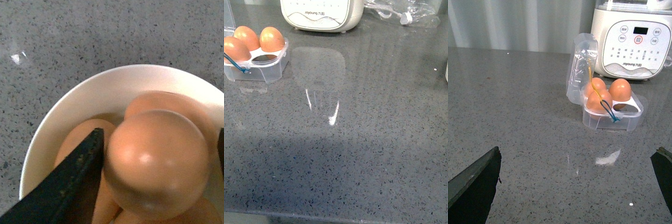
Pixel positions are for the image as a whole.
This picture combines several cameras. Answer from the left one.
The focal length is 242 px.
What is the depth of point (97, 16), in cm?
22.1
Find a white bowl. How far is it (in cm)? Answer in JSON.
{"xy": [101, 85], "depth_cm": 13.6}
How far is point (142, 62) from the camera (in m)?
0.197
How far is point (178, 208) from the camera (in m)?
0.086
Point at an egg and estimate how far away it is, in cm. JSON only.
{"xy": [155, 164], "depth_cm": 8.3}
